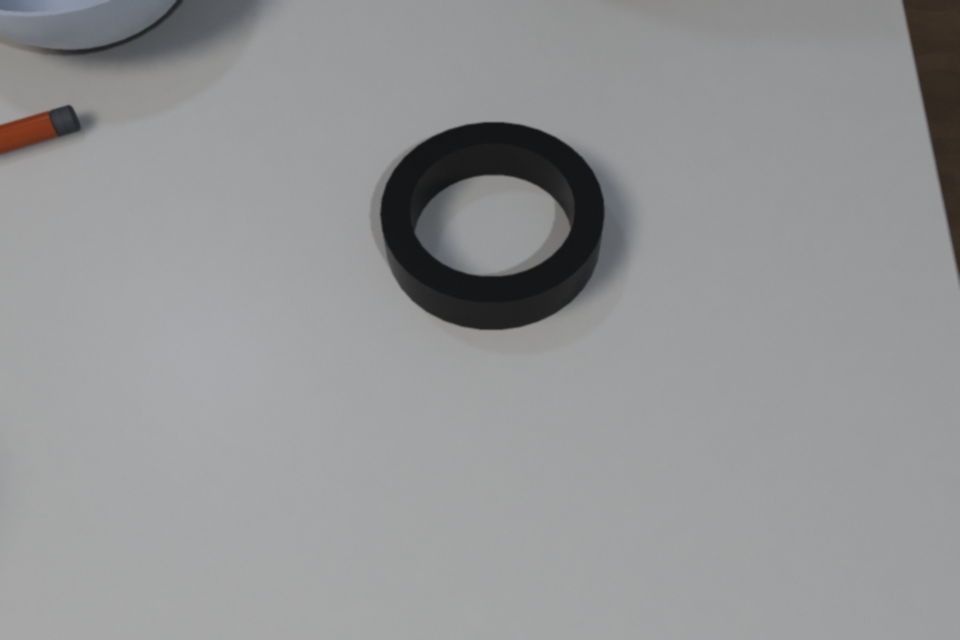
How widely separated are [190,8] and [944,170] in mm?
1314

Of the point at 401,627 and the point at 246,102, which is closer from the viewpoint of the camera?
the point at 401,627

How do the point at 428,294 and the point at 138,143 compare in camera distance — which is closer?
the point at 428,294

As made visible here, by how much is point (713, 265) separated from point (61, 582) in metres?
0.315

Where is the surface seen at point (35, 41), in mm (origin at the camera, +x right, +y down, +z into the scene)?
(-227, -142, 506)

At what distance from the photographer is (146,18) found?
516 mm

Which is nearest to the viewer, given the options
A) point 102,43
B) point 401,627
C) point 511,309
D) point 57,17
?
point 401,627

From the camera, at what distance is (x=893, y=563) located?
393 millimetres

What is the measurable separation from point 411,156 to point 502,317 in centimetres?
9.3

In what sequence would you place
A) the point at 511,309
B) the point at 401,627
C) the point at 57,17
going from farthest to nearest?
1. the point at 57,17
2. the point at 511,309
3. the point at 401,627

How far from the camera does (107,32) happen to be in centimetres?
50.7

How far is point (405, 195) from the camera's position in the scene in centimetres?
46.1

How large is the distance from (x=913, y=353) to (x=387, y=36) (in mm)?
317

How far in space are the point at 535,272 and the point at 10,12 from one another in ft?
0.947

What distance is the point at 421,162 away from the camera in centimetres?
47.1

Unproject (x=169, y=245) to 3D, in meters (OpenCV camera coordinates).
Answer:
(-0.150, -0.036, 0.479)

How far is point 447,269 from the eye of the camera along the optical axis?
1.443 feet

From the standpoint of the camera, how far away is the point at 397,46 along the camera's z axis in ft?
1.783

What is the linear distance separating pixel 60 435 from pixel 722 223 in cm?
31.8

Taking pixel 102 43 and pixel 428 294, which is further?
pixel 102 43

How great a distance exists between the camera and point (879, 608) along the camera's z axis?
384mm

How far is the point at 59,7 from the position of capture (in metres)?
0.559

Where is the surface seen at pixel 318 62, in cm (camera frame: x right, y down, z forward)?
(-8.8, -14.0, 53.9)
